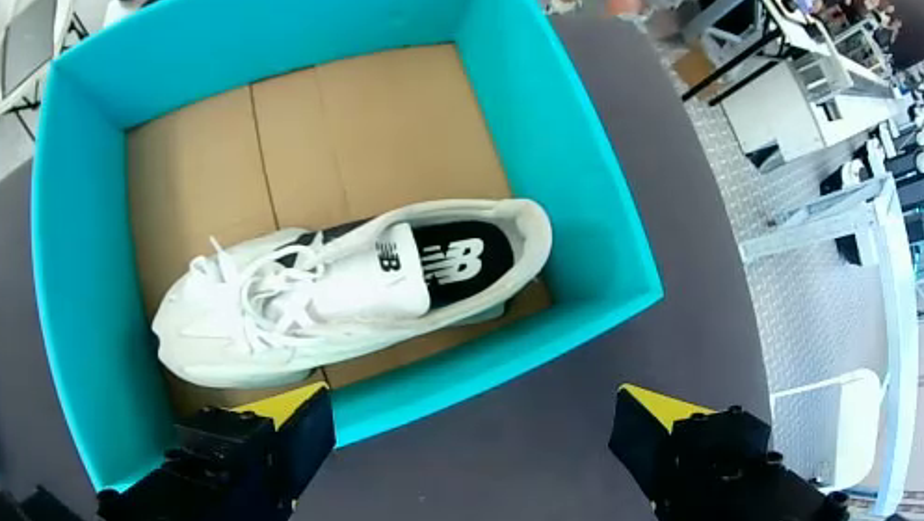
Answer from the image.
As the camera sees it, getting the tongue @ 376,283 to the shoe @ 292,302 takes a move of 2.0 inches to the left, 0.5 inches down and 0.1 inches back.
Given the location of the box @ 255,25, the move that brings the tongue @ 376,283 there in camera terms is 4.6 inches to the left, 7.6 inches up and 0.9 inches forward.
